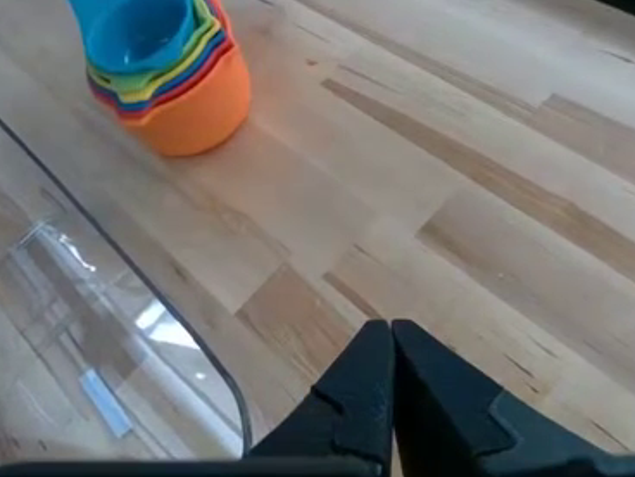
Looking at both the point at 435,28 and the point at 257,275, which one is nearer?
the point at 257,275

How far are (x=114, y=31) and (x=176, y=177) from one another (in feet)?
0.28

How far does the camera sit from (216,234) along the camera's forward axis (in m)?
0.32

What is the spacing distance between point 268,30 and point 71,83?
0.473 feet

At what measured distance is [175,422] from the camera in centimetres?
27.2

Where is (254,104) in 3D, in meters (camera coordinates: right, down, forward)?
(-0.039, -0.083, 0.351)

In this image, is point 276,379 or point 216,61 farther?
point 216,61

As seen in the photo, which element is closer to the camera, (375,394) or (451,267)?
(375,394)

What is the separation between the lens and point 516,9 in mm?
335

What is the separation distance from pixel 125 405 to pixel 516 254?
20.7 centimetres

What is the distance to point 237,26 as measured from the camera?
1.271 feet

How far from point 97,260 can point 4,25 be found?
0.25m

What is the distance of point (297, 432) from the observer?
6.3 centimetres

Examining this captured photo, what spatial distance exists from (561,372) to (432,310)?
6.3 centimetres

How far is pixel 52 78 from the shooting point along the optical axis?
0.41m

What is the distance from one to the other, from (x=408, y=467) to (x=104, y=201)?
299 mm

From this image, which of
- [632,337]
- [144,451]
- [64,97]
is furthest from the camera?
[64,97]

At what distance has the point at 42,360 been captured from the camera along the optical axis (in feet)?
1.00

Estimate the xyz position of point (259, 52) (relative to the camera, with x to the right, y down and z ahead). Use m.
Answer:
(-0.037, -0.121, 0.370)

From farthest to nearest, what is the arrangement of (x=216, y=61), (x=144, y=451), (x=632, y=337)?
(x=216, y=61) > (x=144, y=451) > (x=632, y=337)

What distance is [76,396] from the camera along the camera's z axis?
11.45 inches

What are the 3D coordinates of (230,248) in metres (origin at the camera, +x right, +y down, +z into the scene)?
(-0.047, 0.005, 0.309)

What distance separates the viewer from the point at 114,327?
30.4cm
